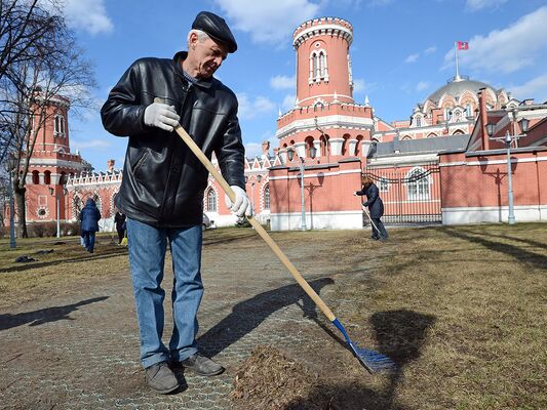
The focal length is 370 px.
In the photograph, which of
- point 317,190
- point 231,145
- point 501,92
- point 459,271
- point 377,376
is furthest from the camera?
point 501,92

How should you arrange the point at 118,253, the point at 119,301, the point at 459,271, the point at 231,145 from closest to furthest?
the point at 231,145 < the point at 119,301 < the point at 459,271 < the point at 118,253

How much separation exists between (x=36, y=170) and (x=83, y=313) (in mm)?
50072

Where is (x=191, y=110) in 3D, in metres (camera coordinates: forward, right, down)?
(2.40, -0.53, -0.61)

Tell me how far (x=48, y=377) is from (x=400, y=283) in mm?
3903

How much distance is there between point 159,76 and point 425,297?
335cm

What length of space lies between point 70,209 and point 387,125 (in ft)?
175

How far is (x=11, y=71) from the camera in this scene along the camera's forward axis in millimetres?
15922

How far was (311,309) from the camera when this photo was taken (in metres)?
3.78

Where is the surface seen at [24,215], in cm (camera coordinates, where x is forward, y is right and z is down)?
(2520, -1699, 73)

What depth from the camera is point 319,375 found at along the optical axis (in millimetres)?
2212

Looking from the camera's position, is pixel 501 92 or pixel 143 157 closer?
pixel 143 157

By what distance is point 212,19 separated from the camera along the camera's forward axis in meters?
2.27

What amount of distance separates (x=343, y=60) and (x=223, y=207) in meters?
19.0

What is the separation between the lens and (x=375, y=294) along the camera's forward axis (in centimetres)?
425

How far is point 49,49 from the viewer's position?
15.3 metres

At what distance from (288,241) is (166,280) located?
24.2 feet

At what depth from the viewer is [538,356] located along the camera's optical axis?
2.38m

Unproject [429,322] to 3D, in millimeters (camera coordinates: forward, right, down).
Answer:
(3153, 1302, 981)

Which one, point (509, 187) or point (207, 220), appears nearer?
point (509, 187)

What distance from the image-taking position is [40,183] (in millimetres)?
46538

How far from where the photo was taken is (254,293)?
463cm

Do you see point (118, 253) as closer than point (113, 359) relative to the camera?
No
